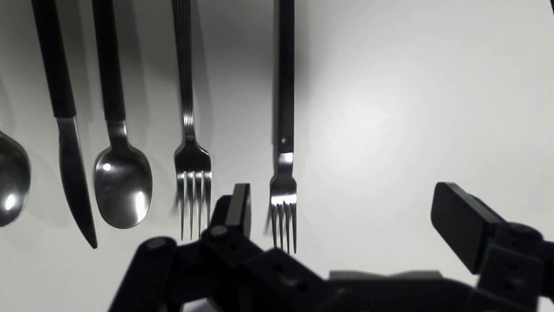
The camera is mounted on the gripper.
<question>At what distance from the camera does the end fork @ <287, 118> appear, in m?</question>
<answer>0.252 metres</answer>
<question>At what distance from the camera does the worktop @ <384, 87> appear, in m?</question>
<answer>0.255 metres</answer>
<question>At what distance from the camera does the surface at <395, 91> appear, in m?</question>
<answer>0.257 metres</answer>
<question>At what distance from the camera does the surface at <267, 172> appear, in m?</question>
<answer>0.270 metres</answer>
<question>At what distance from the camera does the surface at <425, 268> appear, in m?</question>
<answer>0.325 metres</answer>
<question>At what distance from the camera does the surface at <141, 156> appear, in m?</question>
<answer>0.250 metres</answer>
